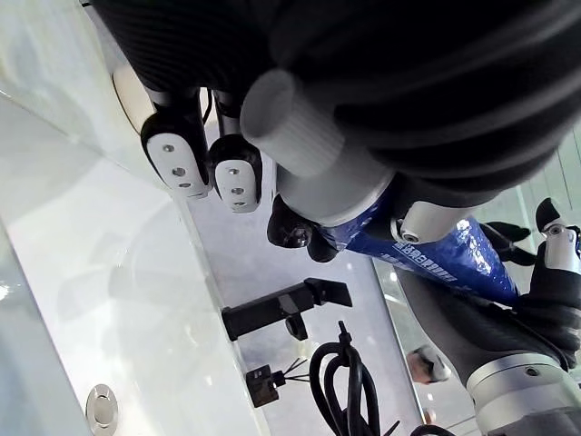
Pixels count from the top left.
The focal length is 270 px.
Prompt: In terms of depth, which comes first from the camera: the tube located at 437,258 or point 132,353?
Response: the tube located at 437,258

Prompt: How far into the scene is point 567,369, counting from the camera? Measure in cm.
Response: ~17.7 centimeters

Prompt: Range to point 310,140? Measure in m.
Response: ~0.062 meters

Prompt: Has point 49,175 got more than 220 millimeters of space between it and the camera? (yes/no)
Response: no

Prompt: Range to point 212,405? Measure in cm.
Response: ~35.9 centimeters

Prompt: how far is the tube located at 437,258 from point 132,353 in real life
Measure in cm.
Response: ~35.2 centimeters

